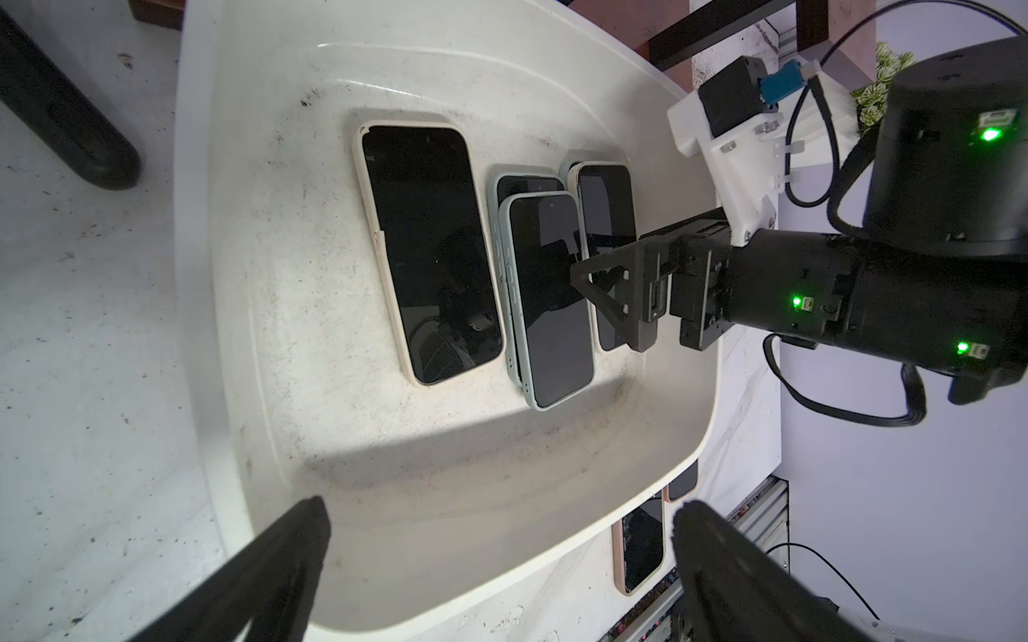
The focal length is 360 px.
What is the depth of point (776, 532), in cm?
64.7
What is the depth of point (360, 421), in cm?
21.4
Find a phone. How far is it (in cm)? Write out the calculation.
Position in the image: (412, 159)
Opposite edges: (377, 258), (484, 235)
Size in pixels = √((484 - 377)² + (258 - 235)²) = 109 px
Physical size ≈ 7.3 cm
Distance from the camera = focal length × physical size / size in pixels = 360 × 7.3 / 109 = 24.1 cm
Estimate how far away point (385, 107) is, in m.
0.219
